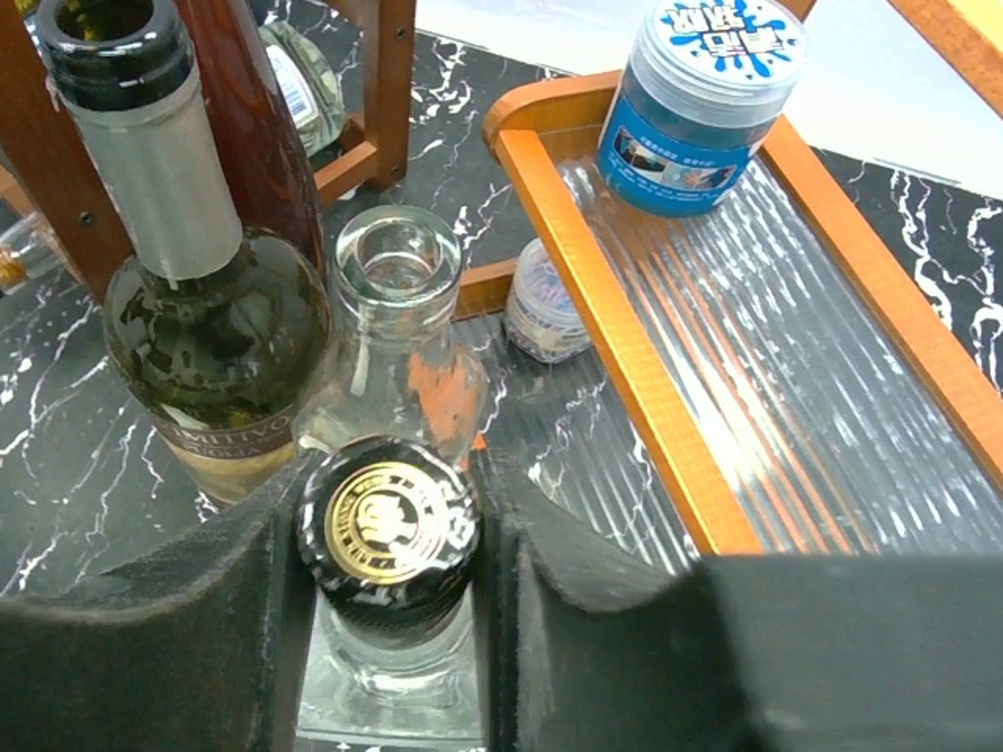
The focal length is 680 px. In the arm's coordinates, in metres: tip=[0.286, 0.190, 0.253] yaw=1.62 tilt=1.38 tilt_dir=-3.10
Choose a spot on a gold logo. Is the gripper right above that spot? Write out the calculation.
Gold logo: at (391, 502)
Spot straight below the gripper: (397, 638)
Offset right in the picture ≈ -0.002 m
Offset up in the picture ≈ -0.019 m, ignoring height (the point only appears above the landing spot because of the viewpoint)
Picture right, in the arm's axes = (cos(yaw), sin(yaw)) = (cos(1.62), sin(1.62)) = (-0.049, 0.999)
Picture up, in the arm's axes = (-sin(yaw), cos(yaw)) = (-0.999, -0.049)
Move = offset right × picture right + offset up × picture up = -0.002 × (-0.049, 0.999) + (-0.019) × (-0.999, -0.049) = (0.019, -0.001) m
Target = tip + move = (0.286, 0.190) + (0.019, -0.001) = (0.305, 0.189) m
Distance to move = √(0.019² + (-0.001)²) = 0.019 m
Lined up (within 0.02 m)? 0.019 < 0.02, so yes
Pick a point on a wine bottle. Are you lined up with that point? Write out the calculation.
Wine bottle: at (215, 309)
Spot straight below the gripper: (397, 638)
Offset right in the picture ≈ -0.054 m
Offset up in the picture ≈ 0.060 m
Picture right, in the arm's axes = (cos(yaw), sin(yaw)) = (cos(1.62), sin(1.62)) = (-0.049, 0.999)
Picture up, in the arm's axes = (-sin(yaw), cos(yaw)) = (-0.999, -0.049)
Move = offset right × picture right + offset up × picture up = -0.054 × (-0.049, 0.999) + 0.060 × (-0.999, -0.049) = (-0.057, -0.057) m
Target = tip + move = (0.286, 0.190) + (-0.057, -0.057) = (0.229, 0.133) m
Distance to move = √((-0.057)² + (-0.057)²) = 0.081 m
Lined up (within 0.02 m)? 0.081 ≥ 0.02, so no
